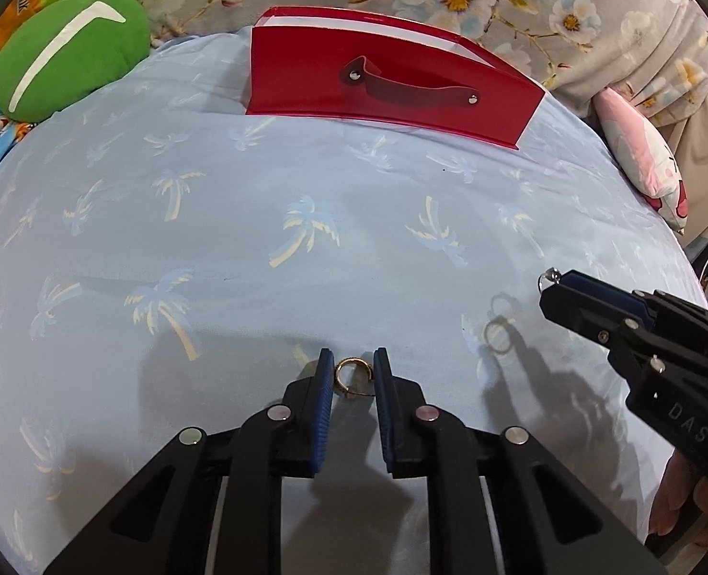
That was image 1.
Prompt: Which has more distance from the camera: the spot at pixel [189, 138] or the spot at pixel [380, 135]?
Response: Looks like the spot at pixel [380, 135].

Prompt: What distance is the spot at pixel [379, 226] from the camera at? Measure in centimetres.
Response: About 18.0 centimetres.

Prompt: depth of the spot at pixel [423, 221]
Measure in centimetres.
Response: Estimated at 19.1 centimetres.

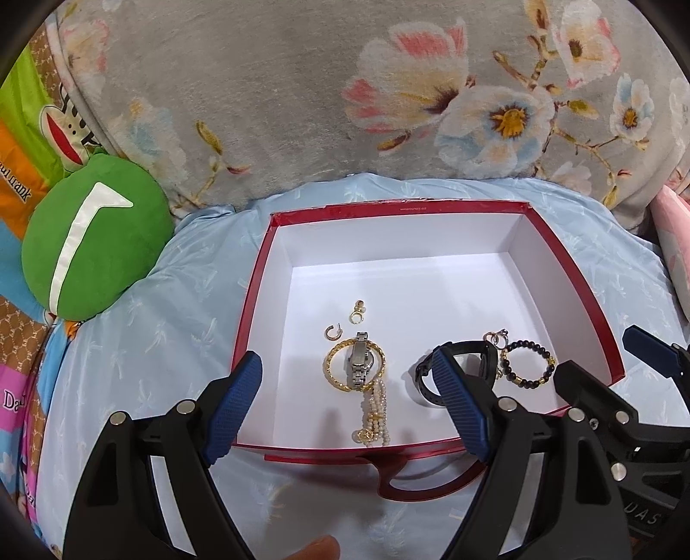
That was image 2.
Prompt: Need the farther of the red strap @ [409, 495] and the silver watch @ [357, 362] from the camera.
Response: The silver watch, I'd say.

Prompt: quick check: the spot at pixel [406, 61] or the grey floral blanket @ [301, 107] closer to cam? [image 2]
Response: The spot at pixel [406, 61] sits closer.

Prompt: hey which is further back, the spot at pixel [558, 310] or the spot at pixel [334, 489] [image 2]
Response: The spot at pixel [558, 310] is the more distant one.

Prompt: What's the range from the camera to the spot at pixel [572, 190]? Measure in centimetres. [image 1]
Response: Roughly 29.1 centimetres.

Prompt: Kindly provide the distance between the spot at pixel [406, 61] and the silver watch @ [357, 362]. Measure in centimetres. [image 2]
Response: They're about 36.2 centimetres apart.

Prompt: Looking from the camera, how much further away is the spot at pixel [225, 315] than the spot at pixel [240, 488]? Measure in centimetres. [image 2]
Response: Estimated 14.0 centimetres.

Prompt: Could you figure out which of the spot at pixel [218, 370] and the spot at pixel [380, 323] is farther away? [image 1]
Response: The spot at pixel [380, 323], by depth.

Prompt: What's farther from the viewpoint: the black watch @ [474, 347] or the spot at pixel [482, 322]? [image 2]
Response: The spot at pixel [482, 322] is deeper.

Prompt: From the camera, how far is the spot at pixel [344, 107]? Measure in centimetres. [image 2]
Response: 31.8 centimetres or so.

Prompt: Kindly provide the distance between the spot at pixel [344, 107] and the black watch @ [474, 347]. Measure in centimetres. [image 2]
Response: ~34.5 centimetres

